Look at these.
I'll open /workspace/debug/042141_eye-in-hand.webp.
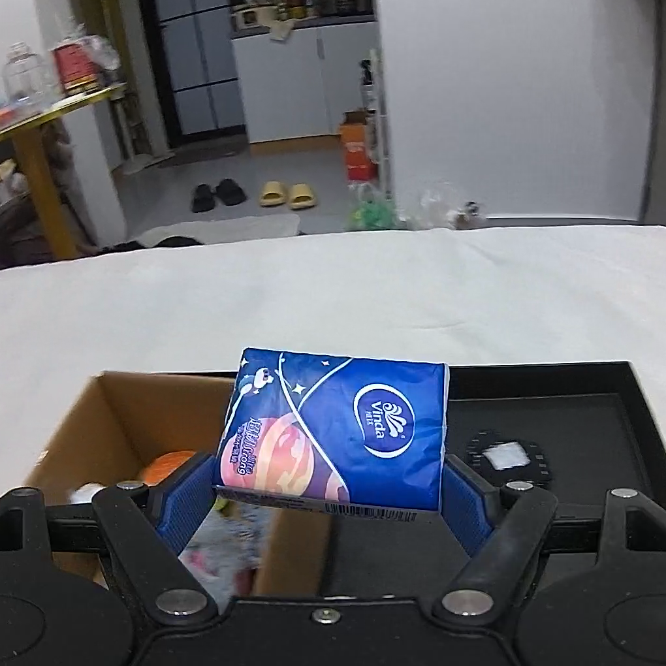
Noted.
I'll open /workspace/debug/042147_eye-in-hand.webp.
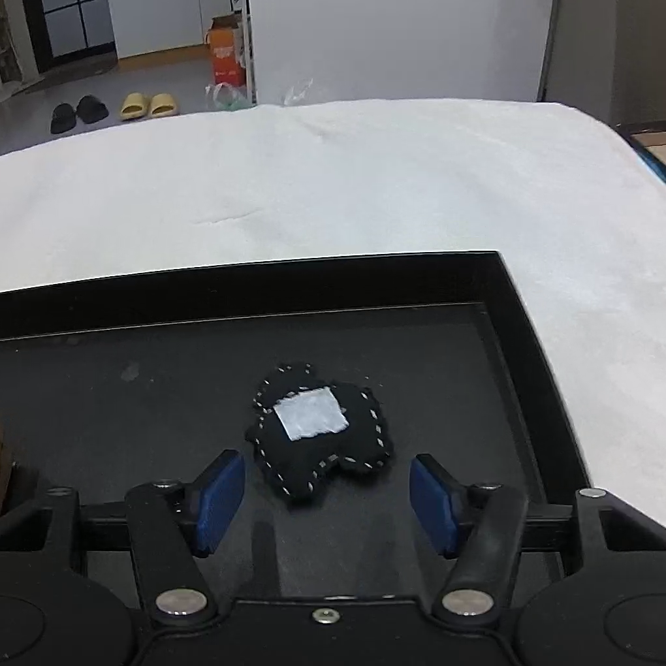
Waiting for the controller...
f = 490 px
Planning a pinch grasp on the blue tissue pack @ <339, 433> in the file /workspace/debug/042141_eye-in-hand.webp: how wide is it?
around 4.1 cm
